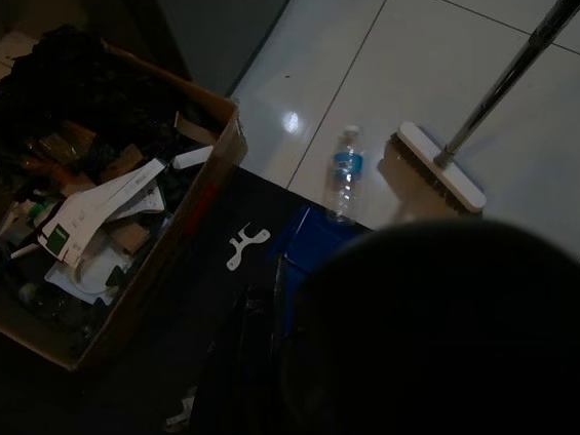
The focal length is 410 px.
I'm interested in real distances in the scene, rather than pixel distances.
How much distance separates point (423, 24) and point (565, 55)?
1.009ft

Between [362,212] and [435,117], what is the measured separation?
0.26 metres

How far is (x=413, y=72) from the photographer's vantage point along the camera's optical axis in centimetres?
86.9

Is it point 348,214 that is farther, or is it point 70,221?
point 348,214

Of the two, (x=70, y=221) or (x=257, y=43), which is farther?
(x=257, y=43)

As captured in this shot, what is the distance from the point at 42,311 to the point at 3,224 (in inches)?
6.27

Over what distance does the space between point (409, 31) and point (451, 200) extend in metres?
0.39

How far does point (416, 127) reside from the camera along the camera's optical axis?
812 mm

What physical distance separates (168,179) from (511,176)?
654mm

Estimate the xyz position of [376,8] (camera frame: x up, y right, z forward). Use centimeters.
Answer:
(46.2, 19.0, 90.5)

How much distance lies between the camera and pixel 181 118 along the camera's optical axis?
690 millimetres

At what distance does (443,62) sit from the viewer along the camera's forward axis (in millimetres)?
872

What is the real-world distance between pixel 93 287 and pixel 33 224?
14.6cm

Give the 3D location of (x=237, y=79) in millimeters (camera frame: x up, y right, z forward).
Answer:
(284, -108, 850)

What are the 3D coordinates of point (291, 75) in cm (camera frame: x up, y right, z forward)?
(30.1, 0.2, 87.4)

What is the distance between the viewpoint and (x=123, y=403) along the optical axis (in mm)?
722

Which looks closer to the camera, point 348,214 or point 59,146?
point 59,146

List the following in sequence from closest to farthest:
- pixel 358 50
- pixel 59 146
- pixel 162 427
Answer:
1. pixel 59 146
2. pixel 162 427
3. pixel 358 50

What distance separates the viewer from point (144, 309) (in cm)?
71.3

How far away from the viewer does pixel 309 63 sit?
2.886ft

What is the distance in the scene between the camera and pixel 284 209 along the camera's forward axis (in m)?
0.81

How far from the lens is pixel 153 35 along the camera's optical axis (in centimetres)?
58.5

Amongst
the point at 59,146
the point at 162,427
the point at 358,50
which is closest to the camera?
the point at 59,146
